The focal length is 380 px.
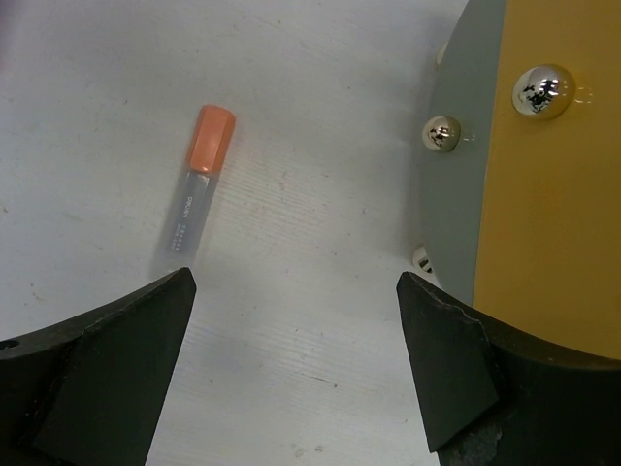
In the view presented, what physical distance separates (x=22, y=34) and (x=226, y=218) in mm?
167

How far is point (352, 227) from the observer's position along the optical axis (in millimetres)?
284

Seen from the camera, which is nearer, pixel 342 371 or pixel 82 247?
pixel 82 247

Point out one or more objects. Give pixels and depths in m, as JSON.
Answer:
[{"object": "orange pen", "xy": [199, 184], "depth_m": 0.258}]

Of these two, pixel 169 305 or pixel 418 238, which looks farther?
pixel 418 238

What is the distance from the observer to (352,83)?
281 millimetres

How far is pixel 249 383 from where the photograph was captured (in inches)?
10.56

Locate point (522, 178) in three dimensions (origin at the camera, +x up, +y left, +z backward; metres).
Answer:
(0.027, -0.095, -0.169)

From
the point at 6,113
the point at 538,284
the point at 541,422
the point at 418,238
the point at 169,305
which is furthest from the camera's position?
the point at 418,238

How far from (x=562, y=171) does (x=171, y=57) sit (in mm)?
238

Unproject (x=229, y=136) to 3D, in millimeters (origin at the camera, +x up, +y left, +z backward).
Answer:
(68, 54, -254)

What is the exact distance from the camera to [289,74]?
0.887 ft

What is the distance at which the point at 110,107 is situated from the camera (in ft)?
0.80

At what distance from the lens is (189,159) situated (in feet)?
0.80

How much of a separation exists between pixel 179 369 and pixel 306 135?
18.5 cm

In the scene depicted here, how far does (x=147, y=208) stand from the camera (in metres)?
0.25

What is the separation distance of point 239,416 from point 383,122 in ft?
0.78

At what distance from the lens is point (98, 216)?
24.4 centimetres
